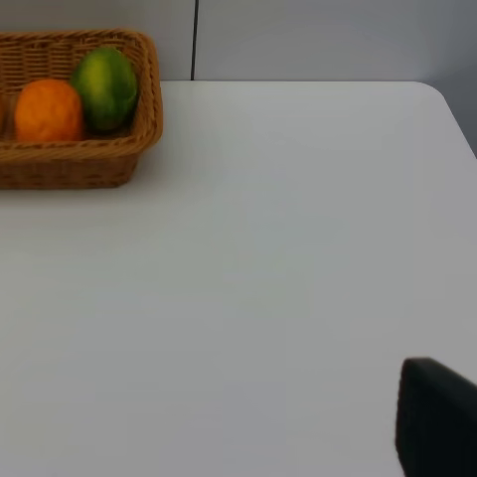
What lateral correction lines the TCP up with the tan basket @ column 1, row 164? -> It's 0.131 metres to the left.
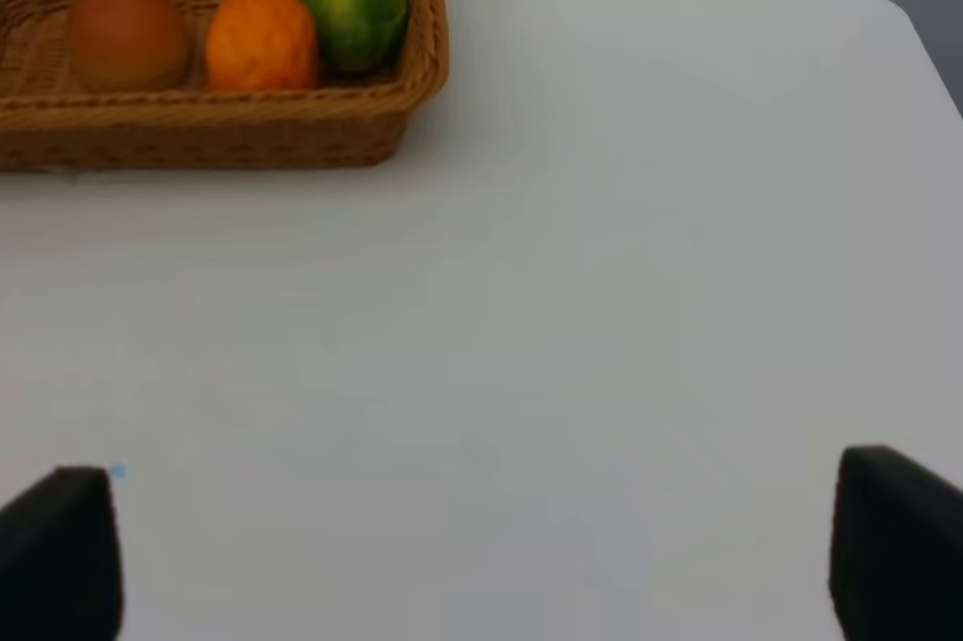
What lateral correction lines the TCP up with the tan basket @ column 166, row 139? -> It's 0.144 metres to the left.
